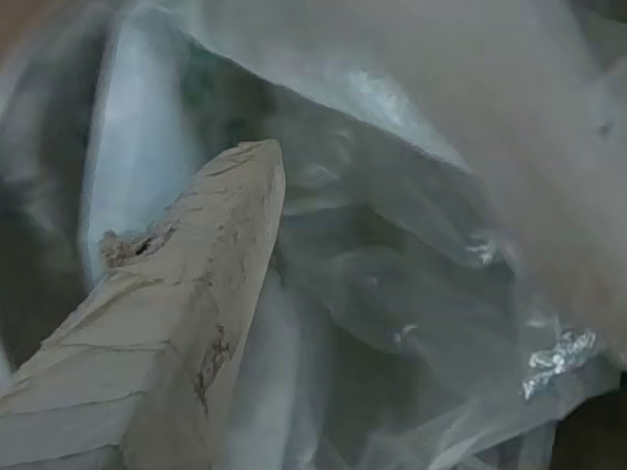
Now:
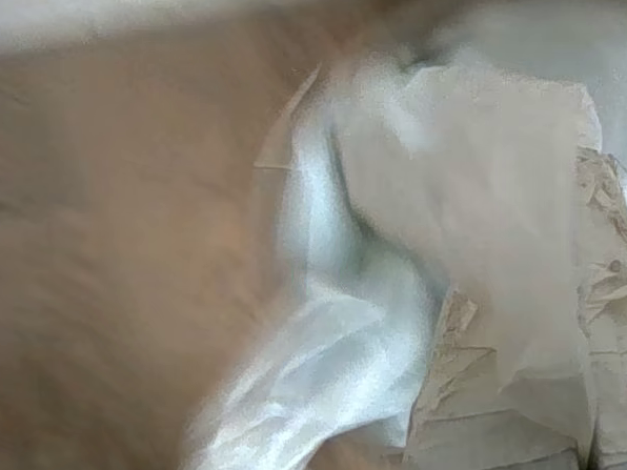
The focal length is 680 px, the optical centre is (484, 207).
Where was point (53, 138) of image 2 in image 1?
out of view
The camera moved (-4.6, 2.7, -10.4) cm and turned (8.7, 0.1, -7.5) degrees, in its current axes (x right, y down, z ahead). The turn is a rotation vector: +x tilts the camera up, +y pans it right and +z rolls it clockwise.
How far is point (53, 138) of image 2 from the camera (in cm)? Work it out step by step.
Same point in image 1: out of view, so can't triangulate
Depth ≈ 56.9 cm
